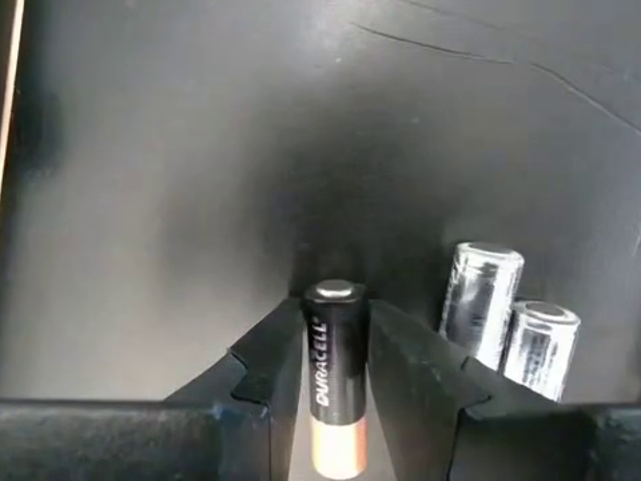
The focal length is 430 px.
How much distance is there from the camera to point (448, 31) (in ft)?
0.288

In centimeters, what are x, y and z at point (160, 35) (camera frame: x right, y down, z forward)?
(-3.4, -4.3, 9.0)

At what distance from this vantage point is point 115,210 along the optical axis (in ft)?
0.324

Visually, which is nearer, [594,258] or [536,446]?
[536,446]

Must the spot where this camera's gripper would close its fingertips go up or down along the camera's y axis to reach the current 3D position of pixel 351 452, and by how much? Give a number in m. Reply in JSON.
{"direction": "down", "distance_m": 0.027}

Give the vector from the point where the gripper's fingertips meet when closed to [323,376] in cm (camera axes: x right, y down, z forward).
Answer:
(-0.3, 0.9, -1.8)

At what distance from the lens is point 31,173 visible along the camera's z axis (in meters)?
0.098

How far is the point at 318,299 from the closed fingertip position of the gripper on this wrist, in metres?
0.022

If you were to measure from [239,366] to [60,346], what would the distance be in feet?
0.223

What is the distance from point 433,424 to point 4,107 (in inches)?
4.35

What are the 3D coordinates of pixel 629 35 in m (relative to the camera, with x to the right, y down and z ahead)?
(0.060, -0.040, 0.087)

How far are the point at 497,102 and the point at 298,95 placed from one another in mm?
41

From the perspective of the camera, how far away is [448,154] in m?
0.093

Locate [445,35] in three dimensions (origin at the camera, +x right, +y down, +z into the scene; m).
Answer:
(0.025, -0.041, 0.088)

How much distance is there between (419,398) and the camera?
0.071m

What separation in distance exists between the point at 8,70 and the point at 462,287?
111 mm

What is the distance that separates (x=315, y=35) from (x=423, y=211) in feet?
0.142

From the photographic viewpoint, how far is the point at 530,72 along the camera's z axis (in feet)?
0.291

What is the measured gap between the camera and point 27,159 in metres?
0.097

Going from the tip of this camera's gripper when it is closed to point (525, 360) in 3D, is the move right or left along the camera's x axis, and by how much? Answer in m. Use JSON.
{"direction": "right", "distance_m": 0.041}

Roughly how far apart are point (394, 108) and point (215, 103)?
0.125ft

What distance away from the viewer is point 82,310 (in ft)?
0.344

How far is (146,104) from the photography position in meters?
0.093

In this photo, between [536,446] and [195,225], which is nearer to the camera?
[536,446]

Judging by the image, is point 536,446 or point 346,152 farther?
point 346,152
